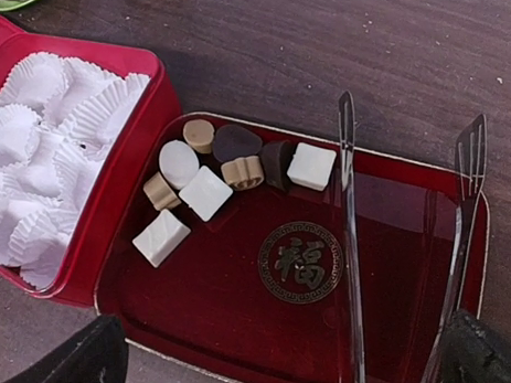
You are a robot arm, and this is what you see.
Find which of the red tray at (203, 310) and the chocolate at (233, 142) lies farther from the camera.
That would be the chocolate.

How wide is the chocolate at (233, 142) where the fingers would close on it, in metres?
I'd estimate 0.032 m.

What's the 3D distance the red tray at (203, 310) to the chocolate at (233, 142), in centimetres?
I get 11.5 cm.

